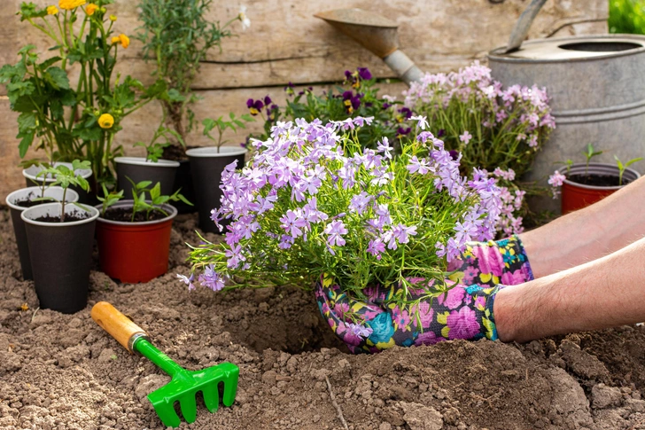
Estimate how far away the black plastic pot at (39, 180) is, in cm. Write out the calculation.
Endpoints: (22, 172), (90, 192)
Physical size: about 25.2 cm
Size in pixels = sqrt((90 - 22)^2 + (192 - 172)^2) = 71 px
Focal length: about 650 px
Distance from the camera = focal length * physical size / size in pixels = 650 * 25.2 / 71 = 230.7 cm
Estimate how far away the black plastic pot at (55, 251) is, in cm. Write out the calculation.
Endpoints: (60, 202), (60, 312)
Physical size: about 32.2 cm
Size in pixels = 312 - 202 = 110 px
Distance from the camera = focal length * physical size / size in pixels = 650 * 32.2 / 110 = 190.3 cm
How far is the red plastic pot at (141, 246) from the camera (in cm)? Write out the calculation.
Endpoints: (130, 199), (130, 283)
Physical size: about 27.6 cm
Size in pixels = 283 - 199 = 84 px
Distance from the camera = focal length * physical size / size in pixels = 650 * 27.6 / 84 = 213.6 cm
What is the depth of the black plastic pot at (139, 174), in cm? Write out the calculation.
Endpoints: (114, 165), (179, 165)
Physical size: about 23.6 cm
Size in pixels = 179 - 114 = 65 px
Distance from the camera = focal length * physical size / size in pixels = 650 * 23.6 / 65 = 236.0 cm
